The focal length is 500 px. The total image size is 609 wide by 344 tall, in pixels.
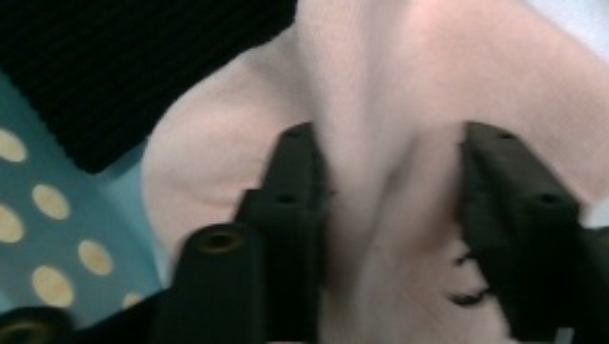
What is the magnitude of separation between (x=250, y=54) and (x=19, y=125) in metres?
0.06

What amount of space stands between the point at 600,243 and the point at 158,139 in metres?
0.09

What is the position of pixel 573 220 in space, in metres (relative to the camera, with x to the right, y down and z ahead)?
(0.037, 0.007, 0.066)

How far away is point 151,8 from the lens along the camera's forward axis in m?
0.12

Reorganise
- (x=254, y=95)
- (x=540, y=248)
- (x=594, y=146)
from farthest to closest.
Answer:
(x=254, y=95) > (x=594, y=146) > (x=540, y=248)

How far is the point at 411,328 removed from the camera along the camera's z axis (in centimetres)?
9.6

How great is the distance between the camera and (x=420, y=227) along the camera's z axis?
0.09 meters

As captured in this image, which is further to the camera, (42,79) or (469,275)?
(42,79)

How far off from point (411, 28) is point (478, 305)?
0.05m

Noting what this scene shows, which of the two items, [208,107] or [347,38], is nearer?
[347,38]

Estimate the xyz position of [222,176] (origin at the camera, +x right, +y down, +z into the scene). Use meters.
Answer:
(-0.018, 0.001, 0.113)

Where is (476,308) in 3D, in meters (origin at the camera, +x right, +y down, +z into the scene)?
(0.031, 0.024, 0.088)

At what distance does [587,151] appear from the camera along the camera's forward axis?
88mm

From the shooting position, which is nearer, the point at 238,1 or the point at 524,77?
the point at 524,77

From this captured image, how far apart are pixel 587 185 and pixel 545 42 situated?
0.093 ft

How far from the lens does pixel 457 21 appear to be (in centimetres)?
9.3

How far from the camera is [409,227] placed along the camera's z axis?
0.09 meters

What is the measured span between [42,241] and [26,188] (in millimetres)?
13

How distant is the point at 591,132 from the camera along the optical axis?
3.58 inches

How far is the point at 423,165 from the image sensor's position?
0.08 meters

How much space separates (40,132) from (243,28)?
5.2 cm

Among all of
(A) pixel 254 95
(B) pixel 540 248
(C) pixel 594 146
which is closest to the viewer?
(B) pixel 540 248

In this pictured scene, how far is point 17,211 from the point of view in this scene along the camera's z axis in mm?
103
